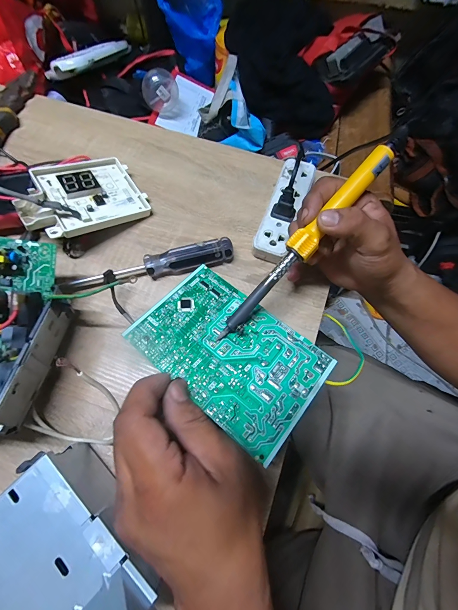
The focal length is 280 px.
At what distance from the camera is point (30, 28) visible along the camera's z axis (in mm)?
758

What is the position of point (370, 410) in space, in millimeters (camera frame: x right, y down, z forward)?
(199, 149, 399)

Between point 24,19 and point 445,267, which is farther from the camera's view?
point 445,267

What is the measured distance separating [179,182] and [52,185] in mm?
152

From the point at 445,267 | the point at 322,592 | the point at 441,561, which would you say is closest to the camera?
the point at 441,561

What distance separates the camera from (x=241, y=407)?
246 millimetres

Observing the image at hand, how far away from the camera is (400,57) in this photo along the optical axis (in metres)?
0.841

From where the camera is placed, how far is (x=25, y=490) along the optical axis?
0.678 ft

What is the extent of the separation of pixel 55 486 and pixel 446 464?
1.420 feet

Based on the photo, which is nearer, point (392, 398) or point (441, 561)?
point (441, 561)

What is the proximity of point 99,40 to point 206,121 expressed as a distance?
0.504m

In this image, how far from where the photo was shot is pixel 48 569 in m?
0.192

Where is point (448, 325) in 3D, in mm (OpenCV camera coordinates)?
(244, 23, 314)

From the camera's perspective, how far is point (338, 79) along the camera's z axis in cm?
69.2

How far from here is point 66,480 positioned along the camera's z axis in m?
0.209

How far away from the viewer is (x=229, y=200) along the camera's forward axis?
378 millimetres

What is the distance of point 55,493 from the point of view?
8.04 inches

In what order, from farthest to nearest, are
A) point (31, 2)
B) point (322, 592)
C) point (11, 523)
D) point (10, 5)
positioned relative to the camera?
1. point (31, 2)
2. point (10, 5)
3. point (322, 592)
4. point (11, 523)

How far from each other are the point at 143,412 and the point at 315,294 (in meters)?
0.240

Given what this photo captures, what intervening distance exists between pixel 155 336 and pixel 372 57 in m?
0.842

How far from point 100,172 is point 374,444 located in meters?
0.510

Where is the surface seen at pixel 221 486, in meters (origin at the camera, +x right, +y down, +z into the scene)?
(-0.004, 0.103, 0.161)

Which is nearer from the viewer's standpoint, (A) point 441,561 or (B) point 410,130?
(A) point 441,561
